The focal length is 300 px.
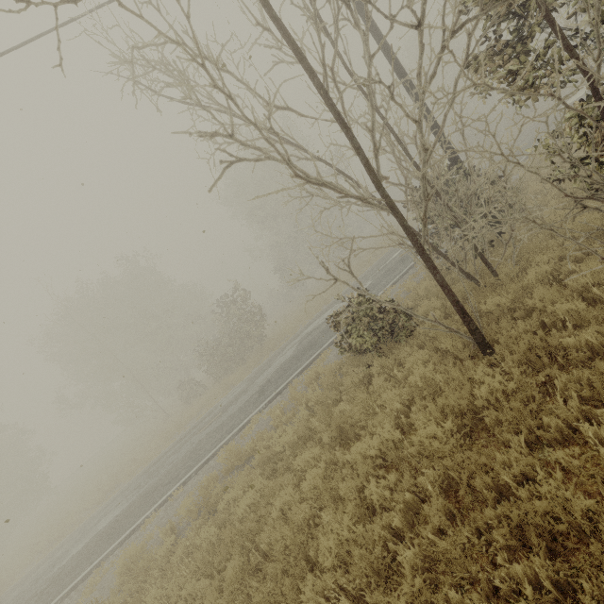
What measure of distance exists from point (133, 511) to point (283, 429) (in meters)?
7.71

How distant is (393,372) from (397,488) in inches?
118

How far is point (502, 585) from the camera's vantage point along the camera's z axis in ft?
9.29

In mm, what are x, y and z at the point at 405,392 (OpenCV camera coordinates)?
(2115, 1844, 6180)

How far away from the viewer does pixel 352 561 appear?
144 inches

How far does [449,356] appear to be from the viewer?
6539 mm

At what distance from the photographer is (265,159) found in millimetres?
5082

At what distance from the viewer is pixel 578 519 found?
2.59m

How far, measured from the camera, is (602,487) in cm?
295

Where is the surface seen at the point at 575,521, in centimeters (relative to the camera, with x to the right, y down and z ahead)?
(256, 205, 283)

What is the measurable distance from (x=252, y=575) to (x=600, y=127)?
27.2 feet

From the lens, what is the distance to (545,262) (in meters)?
6.71

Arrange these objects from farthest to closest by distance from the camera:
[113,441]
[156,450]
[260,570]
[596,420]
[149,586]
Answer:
1. [113,441]
2. [156,450]
3. [149,586]
4. [260,570]
5. [596,420]

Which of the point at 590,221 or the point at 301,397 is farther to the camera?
the point at 301,397

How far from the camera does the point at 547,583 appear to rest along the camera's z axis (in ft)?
8.57

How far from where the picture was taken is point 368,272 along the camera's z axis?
66.8 feet

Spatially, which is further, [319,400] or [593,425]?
[319,400]

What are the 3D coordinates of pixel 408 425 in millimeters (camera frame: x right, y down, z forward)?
(2068, 2399, 5883)

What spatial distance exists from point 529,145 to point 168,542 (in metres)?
27.0

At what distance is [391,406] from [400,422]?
1.09 feet

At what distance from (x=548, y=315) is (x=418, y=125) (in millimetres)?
4055

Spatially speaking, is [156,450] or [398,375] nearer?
[398,375]

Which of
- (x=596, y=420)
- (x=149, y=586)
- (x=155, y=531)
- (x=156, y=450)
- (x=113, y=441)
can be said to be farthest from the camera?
(x=113, y=441)
